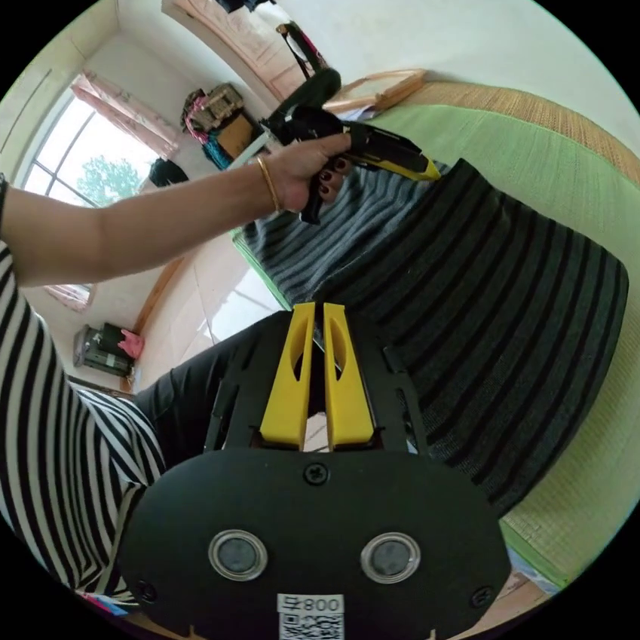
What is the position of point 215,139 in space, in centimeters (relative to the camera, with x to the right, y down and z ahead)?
(-119.1, -204.6, 171.6)

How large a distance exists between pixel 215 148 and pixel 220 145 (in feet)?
0.320

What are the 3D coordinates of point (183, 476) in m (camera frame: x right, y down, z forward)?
(-0.037, 0.043, 0.042)

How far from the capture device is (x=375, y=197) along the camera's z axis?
0.381 metres

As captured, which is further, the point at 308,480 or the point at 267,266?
the point at 267,266

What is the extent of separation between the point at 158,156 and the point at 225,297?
2552 millimetres

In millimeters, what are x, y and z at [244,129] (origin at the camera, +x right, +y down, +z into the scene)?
(-906, -2268, 1828)

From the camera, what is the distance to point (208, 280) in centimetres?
201.6

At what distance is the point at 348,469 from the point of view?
48 millimetres

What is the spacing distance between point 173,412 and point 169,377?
0.081 m

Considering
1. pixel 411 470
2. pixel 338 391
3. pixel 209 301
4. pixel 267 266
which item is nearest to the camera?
pixel 411 470

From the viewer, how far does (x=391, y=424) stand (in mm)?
64

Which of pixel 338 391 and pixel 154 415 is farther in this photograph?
pixel 154 415

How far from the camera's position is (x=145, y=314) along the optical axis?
114.82 inches

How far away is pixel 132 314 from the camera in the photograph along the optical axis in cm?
283.8

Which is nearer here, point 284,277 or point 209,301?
point 284,277

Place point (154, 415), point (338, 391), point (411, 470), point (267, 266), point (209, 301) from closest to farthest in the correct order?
point (411, 470) → point (338, 391) → point (154, 415) → point (267, 266) → point (209, 301)

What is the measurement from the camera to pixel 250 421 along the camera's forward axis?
0.208 feet

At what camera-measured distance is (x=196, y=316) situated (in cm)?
186.5

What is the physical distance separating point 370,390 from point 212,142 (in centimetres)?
295.7

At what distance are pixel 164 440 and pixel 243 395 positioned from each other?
35.9 centimetres

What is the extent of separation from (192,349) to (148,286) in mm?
2221

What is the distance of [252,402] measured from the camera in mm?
69
